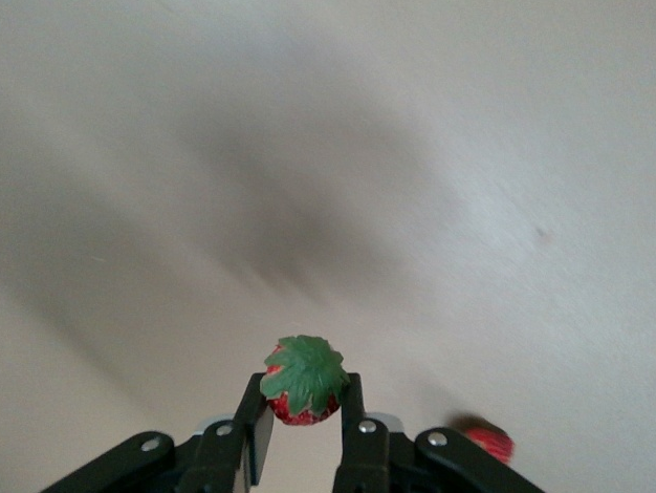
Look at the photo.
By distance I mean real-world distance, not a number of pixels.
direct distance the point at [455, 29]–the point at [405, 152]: 2.6 in
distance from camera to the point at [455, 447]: 4.1 in
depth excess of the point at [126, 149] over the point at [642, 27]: 2.2 in
